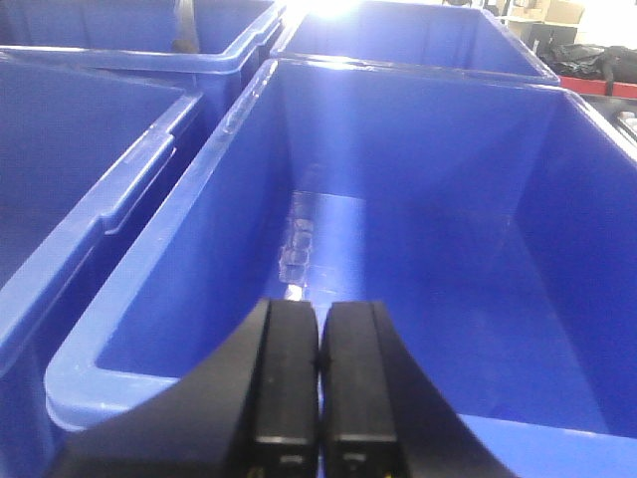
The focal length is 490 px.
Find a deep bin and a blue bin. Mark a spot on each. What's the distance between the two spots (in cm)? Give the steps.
Deep bin: pixel (450, 198), depth ≈ 61.7 cm
Blue bin: pixel (381, 34), depth ≈ 93.2 cm
Offset across the image ≈ 32.4 cm
Depth offset = 93.2 - 61.7 = 31.5 cm
Straight-line distance = √(offset across the image² + depth offset²) = √(32.4² + 31.5²) = 45.2 cm
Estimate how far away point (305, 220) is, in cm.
58.4
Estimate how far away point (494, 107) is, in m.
0.557
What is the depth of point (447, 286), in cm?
50.4
